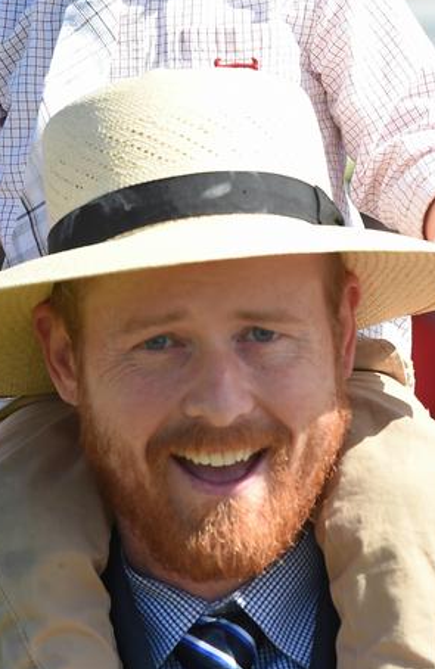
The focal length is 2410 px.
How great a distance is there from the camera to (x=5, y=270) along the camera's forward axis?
2.88 m

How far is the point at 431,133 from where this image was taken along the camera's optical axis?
120 inches

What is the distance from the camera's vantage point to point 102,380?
2.84m

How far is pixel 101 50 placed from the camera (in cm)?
311

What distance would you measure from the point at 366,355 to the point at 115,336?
1.31 ft

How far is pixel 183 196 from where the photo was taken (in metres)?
2.80

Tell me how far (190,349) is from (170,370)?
4 centimetres

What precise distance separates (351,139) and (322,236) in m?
0.40

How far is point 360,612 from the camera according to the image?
279cm

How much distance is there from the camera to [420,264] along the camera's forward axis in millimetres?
2903

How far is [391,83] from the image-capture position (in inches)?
121

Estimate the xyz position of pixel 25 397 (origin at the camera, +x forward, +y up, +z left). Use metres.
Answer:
(3.13, -0.08, 0.25)

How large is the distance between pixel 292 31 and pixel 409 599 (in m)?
0.78

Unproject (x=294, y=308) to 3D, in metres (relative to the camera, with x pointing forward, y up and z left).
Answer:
(2.83, 0.03, -0.09)

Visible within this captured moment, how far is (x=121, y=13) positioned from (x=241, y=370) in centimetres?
59

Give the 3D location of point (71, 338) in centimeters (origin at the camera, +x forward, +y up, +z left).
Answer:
(293, 0, 18)

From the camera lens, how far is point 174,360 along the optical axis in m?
2.81

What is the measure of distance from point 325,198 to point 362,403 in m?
0.26
